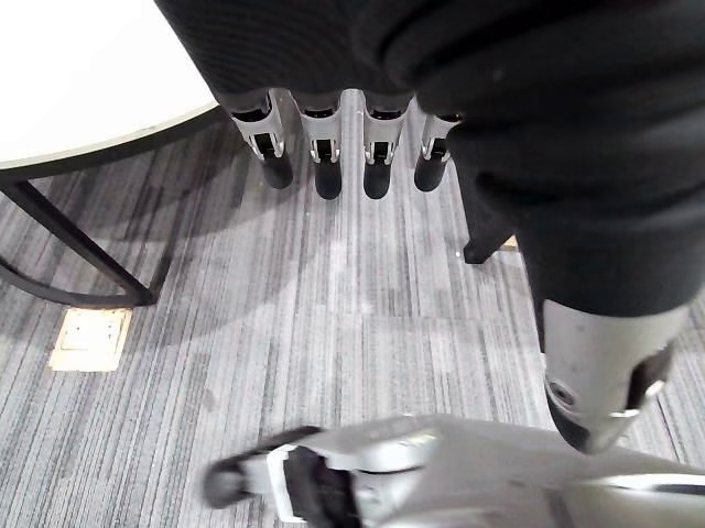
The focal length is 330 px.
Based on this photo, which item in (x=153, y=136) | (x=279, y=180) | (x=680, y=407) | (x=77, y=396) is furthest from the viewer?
(x=680, y=407)

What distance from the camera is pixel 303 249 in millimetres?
679

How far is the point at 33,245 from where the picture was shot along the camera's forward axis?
625 mm

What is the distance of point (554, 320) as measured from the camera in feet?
0.238

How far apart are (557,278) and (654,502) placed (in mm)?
143

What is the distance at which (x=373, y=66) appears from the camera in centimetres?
7.0

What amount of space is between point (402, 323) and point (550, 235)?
58.3 centimetres

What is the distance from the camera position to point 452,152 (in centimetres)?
6.9

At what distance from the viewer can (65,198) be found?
0.673 metres

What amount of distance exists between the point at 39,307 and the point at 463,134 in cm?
79.0

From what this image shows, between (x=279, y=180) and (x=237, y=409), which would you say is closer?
(x=279, y=180)

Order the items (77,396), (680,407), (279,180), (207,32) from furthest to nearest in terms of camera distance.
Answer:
(680,407)
(77,396)
(279,180)
(207,32)

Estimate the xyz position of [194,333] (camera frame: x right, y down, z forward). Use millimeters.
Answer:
(-297, 105, 590)

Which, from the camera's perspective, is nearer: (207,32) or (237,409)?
(207,32)

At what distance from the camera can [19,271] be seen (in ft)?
1.978

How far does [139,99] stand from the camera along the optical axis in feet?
1.207

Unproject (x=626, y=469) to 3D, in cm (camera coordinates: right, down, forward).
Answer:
(12.5, 9.2, 15.7)

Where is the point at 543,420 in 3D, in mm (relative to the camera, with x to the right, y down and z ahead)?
(317, 255, 583)

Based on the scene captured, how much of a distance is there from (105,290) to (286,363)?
1.174ft

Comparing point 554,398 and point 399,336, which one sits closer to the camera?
point 554,398

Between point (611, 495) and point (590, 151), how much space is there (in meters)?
0.169

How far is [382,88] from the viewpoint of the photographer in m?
0.086

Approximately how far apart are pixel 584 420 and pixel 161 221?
29.99 inches
